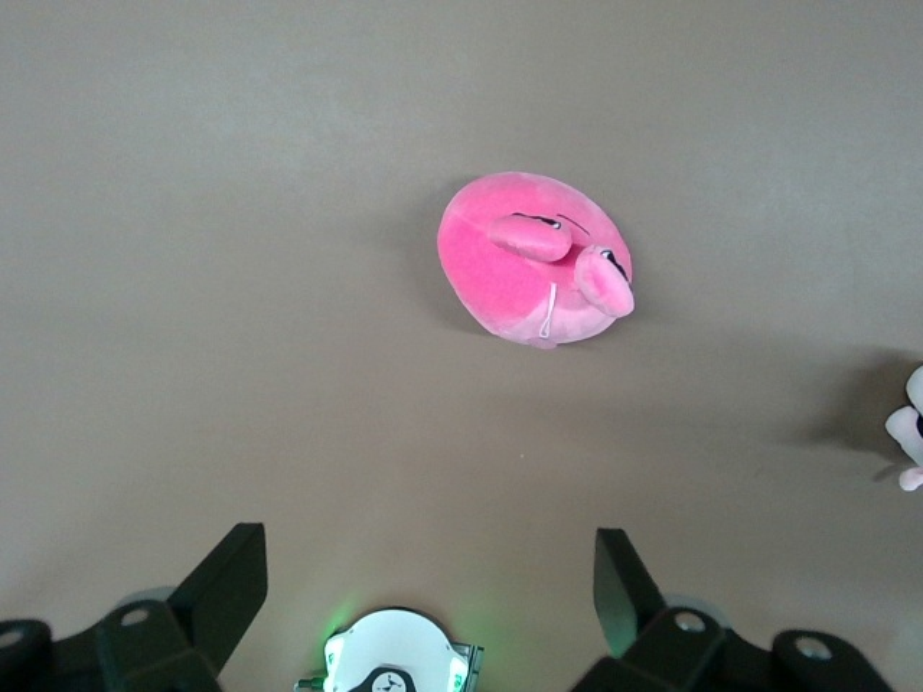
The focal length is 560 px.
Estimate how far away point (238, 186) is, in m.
0.581
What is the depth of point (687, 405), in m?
0.617
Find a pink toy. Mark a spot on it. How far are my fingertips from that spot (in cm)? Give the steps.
Where the fingertips would meet: pixel (430, 563), depth ≈ 16.4 cm
Pink toy: pixel (537, 260), depth ≈ 43.7 cm
Ahead = object depth − fingertip depth = 43.7 − 16.4 = 27.3 cm
Right of the fingertips ≈ 6.6 cm
Down from the fingertips ≈ -13.4 cm
Straight-line distance = √(ahead² + right² + down²) = √(27.3² + 6.6² + (-13.4)²) = 31.1 cm
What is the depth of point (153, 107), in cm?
56.7
